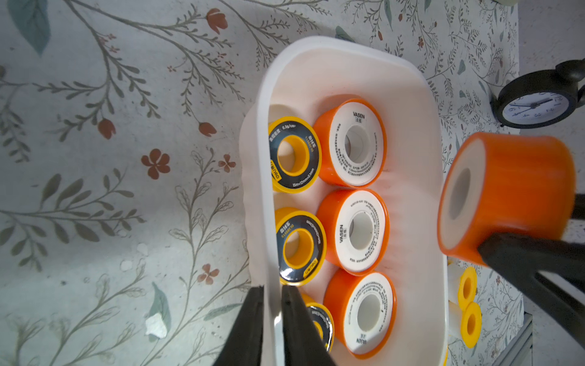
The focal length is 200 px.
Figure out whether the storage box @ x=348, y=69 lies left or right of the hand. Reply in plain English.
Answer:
I'm going with right.
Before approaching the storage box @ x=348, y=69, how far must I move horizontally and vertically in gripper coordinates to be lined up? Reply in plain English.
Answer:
It's 49 millimeters to the right and 89 millimeters up in the gripper's frame.
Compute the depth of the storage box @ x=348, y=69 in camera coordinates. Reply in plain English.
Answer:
About 144 millimeters from the camera.
